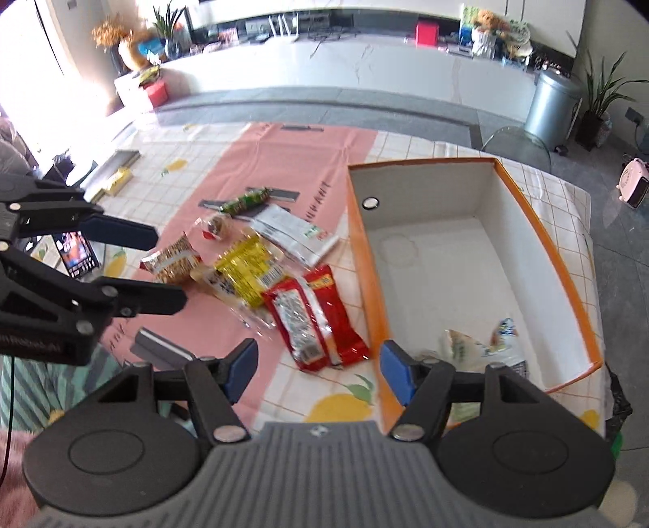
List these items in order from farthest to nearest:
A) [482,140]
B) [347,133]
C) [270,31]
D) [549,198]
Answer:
[270,31] → [482,140] → [347,133] → [549,198]

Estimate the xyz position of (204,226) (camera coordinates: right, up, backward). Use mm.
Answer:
(-175, 70, -431)

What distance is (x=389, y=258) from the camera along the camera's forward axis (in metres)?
0.412

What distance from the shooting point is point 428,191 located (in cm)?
39.1

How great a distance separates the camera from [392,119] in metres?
1.354

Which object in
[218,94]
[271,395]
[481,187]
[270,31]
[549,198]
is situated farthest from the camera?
[218,94]

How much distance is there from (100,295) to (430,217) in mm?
430

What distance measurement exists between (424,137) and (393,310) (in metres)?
1.181

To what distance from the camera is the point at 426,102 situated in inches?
56.86

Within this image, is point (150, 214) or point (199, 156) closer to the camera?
point (150, 214)

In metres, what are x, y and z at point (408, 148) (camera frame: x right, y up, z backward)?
(0.173, 0.246, -0.545)

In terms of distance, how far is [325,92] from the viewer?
157.5 centimetres

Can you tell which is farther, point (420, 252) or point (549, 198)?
point (549, 198)

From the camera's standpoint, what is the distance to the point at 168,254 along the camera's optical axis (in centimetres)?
39.0

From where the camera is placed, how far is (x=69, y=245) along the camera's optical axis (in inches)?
16.03

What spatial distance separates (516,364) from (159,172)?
0.743m

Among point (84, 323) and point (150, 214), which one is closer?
point (84, 323)

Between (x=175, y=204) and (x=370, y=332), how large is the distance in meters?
0.436

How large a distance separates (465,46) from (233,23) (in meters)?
1.555

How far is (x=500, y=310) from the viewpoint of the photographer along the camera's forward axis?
13.79 inches

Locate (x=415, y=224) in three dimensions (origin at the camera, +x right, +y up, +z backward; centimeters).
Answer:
(14.3, 7.3, -43.8)

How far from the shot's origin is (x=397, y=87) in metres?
1.479

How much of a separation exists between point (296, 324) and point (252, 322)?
7.5 centimetres
